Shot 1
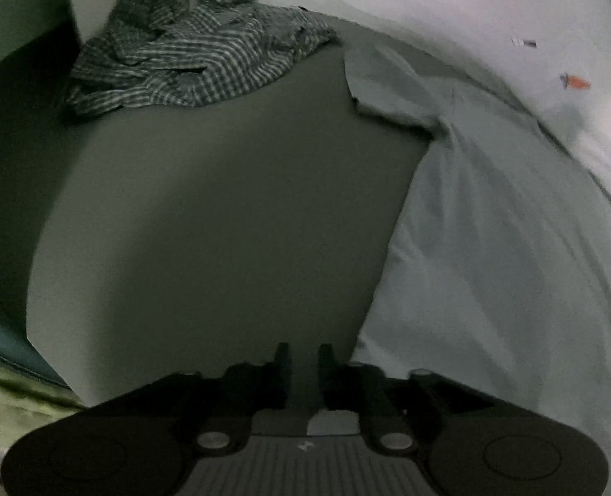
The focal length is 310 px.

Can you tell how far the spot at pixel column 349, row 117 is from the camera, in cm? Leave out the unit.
29.1
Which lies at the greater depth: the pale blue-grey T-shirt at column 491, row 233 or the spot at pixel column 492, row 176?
spot at pixel column 492, row 176
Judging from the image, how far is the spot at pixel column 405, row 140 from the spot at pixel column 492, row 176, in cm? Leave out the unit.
10.3
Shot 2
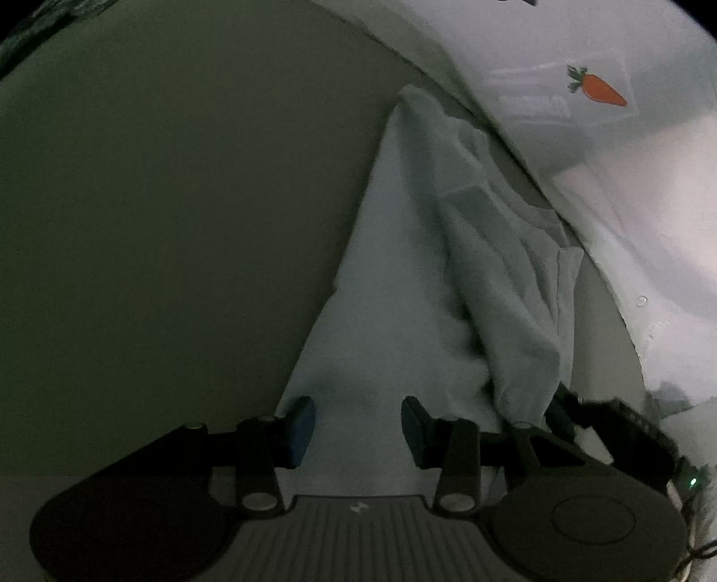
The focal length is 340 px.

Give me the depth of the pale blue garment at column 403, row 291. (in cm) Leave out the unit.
18.0
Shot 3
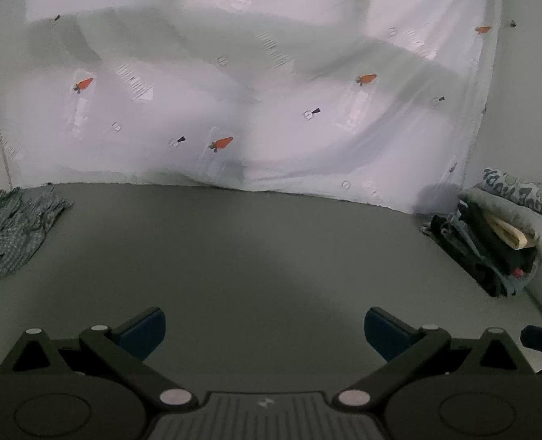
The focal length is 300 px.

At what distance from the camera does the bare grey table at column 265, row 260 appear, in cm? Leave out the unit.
62.9
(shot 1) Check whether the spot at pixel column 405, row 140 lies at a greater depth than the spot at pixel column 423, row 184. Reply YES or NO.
YES.
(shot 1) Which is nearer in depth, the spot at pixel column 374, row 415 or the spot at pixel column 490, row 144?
spot at pixel column 374, row 415
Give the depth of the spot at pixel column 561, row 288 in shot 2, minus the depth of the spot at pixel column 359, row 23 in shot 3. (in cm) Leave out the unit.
-46.4
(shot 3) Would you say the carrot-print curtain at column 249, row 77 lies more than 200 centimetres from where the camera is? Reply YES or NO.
NO.
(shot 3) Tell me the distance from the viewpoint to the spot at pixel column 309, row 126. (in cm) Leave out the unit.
89.6
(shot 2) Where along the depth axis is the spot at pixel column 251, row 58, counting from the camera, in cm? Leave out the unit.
16.8
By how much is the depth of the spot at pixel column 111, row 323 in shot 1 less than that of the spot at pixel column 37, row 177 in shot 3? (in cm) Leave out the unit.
68.3
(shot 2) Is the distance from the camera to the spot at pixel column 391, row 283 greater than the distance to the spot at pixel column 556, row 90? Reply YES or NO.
NO.
